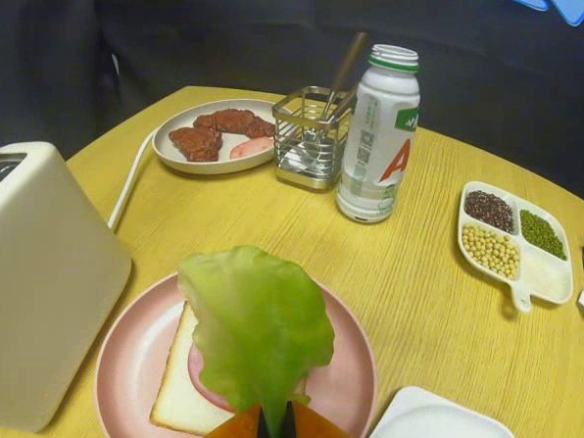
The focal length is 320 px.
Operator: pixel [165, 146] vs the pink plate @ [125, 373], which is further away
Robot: pixel [165, 146]
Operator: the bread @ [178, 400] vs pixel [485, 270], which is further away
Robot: pixel [485, 270]
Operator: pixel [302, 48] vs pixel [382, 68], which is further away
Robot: pixel [302, 48]
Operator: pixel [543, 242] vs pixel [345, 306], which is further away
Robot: pixel [543, 242]
